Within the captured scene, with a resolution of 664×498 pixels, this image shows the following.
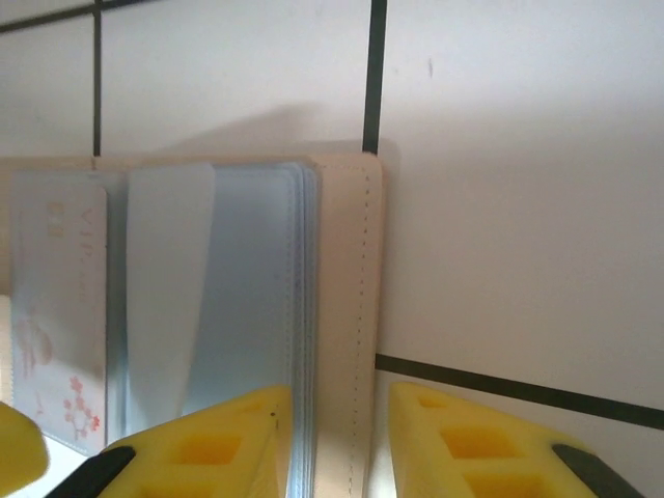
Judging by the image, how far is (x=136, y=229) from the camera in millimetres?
121

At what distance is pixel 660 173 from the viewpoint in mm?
75

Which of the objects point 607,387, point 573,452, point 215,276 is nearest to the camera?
point 573,452

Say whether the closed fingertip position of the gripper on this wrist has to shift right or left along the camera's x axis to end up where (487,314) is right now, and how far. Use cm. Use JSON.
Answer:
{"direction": "right", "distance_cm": 3.2}

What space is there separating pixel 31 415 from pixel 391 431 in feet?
0.469

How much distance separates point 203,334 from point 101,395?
0.053 m

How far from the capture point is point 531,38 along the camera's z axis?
0.083m

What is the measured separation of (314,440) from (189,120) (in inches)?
3.79

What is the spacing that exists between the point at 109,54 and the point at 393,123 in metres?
0.102

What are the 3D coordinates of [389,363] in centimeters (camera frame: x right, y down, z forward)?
(1.4, 2.7, 10.0)

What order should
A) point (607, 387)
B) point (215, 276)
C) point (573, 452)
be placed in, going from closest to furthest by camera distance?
point (573, 452), point (607, 387), point (215, 276)

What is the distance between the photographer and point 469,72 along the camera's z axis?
8.8 centimetres

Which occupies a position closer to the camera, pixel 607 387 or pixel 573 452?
pixel 573 452

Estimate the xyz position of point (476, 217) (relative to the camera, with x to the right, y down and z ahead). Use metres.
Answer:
(0.032, -0.008, 0.089)

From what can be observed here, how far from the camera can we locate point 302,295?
100 millimetres

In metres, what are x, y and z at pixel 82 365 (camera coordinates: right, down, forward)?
(-0.085, 0.038, 0.138)

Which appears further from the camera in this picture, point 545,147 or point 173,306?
point 173,306

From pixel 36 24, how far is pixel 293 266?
5.52 inches

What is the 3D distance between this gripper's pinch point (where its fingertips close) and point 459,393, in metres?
0.027

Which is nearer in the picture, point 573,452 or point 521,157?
point 573,452

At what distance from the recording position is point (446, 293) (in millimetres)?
93

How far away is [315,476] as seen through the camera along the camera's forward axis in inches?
4.11

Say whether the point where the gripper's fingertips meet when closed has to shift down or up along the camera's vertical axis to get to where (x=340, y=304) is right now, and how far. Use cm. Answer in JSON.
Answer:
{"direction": "up", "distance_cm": 2.2}

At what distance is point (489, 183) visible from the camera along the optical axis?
8.8 cm

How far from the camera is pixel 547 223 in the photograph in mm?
84

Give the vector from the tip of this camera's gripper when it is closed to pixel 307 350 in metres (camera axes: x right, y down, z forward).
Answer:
(-0.008, -0.011, 0.008)

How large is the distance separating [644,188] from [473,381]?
0.051 meters
